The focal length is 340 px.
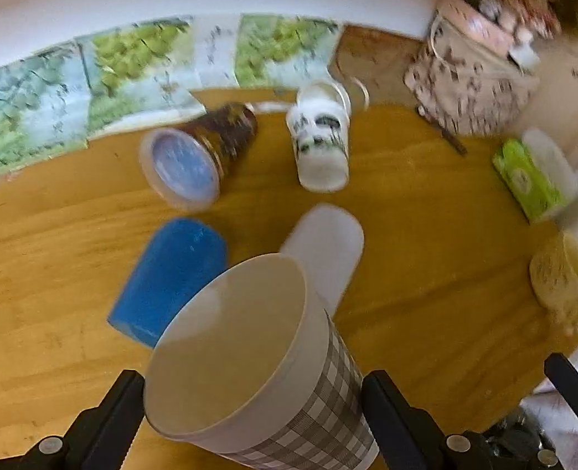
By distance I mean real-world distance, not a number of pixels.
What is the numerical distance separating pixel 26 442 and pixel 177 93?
0.445 metres

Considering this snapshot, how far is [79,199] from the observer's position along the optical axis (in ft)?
1.023

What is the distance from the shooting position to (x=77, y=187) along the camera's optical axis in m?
0.319

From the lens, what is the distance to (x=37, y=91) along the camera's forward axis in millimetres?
342

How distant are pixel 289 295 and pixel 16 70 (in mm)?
464

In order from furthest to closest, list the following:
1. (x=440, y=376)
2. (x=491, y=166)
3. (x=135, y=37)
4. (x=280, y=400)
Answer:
1. (x=491, y=166)
2. (x=135, y=37)
3. (x=440, y=376)
4. (x=280, y=400)

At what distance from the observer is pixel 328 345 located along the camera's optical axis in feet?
0.297

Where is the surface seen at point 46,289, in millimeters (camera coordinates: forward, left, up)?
(257, 226, -44)

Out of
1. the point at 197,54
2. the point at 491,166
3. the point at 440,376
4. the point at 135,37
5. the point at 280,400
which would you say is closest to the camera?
the point at 280,400

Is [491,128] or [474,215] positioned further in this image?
[491,128]

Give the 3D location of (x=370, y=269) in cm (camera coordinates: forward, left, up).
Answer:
(34.5, -8.5, -3.4)

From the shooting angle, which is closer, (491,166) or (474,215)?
(474,215)

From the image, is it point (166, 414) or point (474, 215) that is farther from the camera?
point (474, 215)

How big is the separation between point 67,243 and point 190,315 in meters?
0.249

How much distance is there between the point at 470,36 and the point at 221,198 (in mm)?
438

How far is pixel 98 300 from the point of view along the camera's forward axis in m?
0.266

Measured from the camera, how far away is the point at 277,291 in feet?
0.324

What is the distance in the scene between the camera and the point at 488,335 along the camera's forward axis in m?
0.342

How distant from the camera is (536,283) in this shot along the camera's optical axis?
0.392 meters

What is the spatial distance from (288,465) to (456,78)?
55.6cm

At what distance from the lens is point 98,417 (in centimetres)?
7.2

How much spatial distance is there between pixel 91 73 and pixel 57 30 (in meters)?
0.088

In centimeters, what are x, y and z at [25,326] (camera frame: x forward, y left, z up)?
(23.4, 24.0, -7.5)
